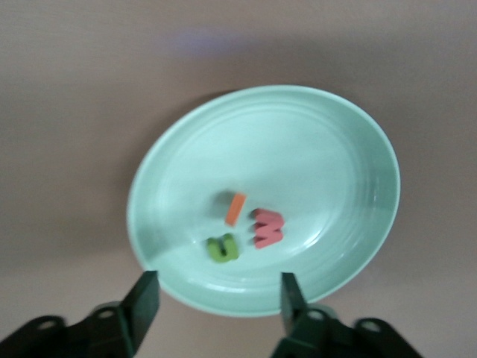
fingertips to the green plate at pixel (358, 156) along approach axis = 6cm
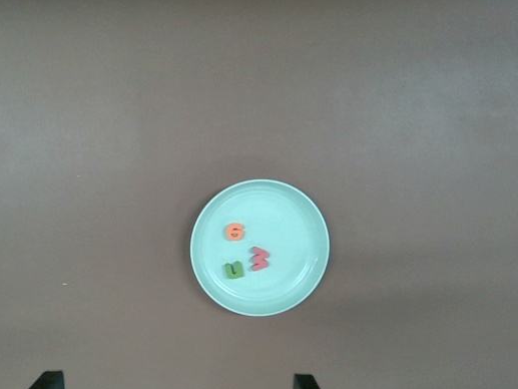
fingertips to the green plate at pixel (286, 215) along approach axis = 41cm
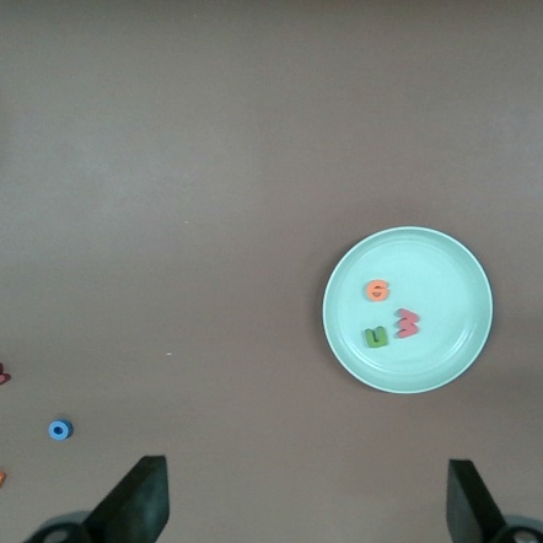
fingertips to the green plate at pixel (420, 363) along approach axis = 41cm
